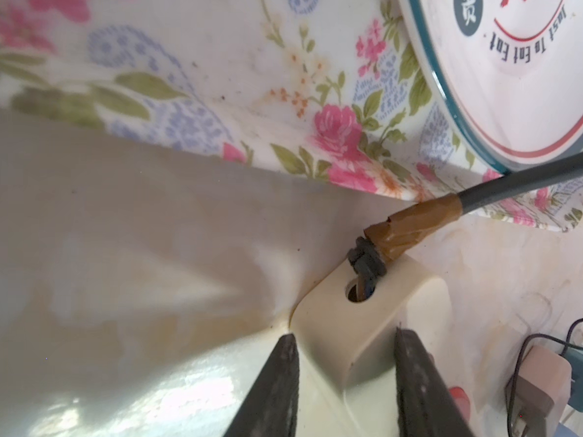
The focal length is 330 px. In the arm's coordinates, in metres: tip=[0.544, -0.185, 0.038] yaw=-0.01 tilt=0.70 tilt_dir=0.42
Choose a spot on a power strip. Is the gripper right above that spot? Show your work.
Power strip: pixel (403, 290)
Spot straight below the gripper: (341, 356)
Gap right in the picture ≈ 0.018 m
Gap up in the picture ≈ 0.016 m
Picture right, in the arm's axes = (cos(yaw), sin(yaw)) = (cos(-0.01), sin(-0.01)) = (1.000, -0.010)
Picture up, in the arm's axes = (-sin(yaw), cos(yaw)) = (0.010, 1.000)
Move = gap right × picture right + gap up × picture up = 0.018 × (1.000, -0.010) + 0.016 × (0.010, 1.000) = (0.018, 0.016) m
Target = tip + move = (0.544, -0.185) + (0.018, 0.016) = (0.562, -0.169) m
Length of the move = √(0.018² + 0.016²) = 0.024 m
Lined up (within 0.02 m)? 0.024 ≥ 0.02, so no
